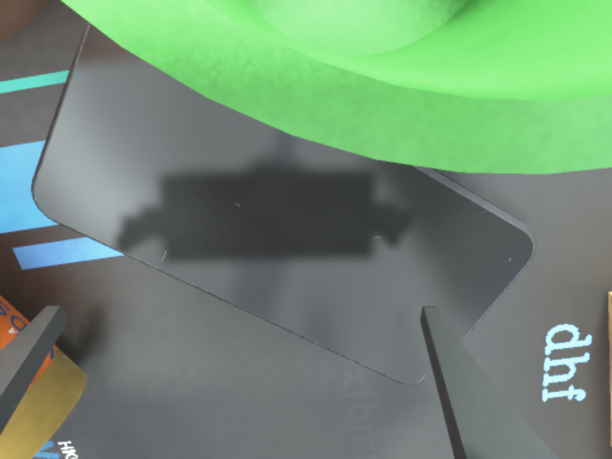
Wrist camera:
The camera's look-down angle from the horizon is 67°.
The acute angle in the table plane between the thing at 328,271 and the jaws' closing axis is 30°.
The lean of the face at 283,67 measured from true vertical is 90°.
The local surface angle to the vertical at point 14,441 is 41°.
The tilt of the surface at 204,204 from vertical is 90°.
